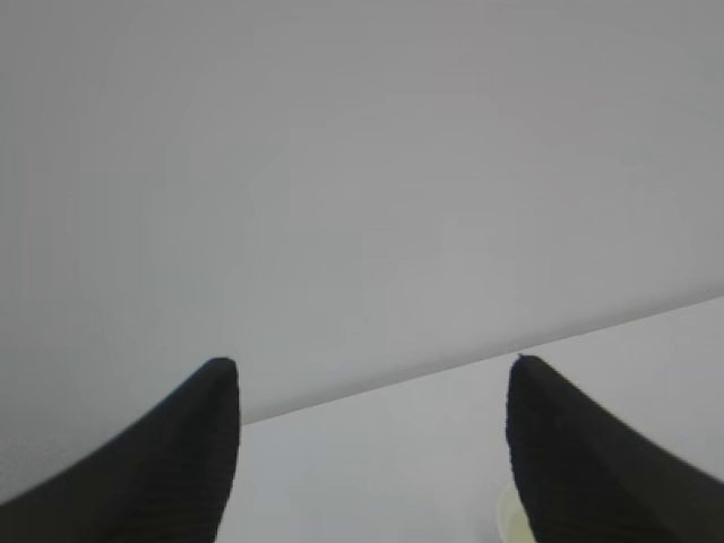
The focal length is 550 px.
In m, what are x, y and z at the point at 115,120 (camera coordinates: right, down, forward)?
(-0.211, -0.113, 0.480)

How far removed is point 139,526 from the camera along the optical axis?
71 mm

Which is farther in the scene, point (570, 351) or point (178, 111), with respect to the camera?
point (570, 351)

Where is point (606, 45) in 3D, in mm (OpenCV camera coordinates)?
(216, -183, 495)

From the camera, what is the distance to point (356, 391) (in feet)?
2.154

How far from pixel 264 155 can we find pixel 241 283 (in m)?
0.138

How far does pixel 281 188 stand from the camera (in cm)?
52.3

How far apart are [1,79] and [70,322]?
0.783ft

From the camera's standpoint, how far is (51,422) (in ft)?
2.041

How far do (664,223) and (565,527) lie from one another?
57.6cm

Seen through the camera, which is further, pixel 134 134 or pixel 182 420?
pixel 134 134

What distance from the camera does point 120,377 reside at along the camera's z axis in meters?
0.605

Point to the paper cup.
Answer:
[509, 524]

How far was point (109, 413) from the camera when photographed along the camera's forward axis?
2.053ft

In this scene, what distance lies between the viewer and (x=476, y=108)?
0.507 m

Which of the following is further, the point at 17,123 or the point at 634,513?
the point at 17,123

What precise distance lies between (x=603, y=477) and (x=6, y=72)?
20.75 inches

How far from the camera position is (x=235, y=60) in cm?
46.8
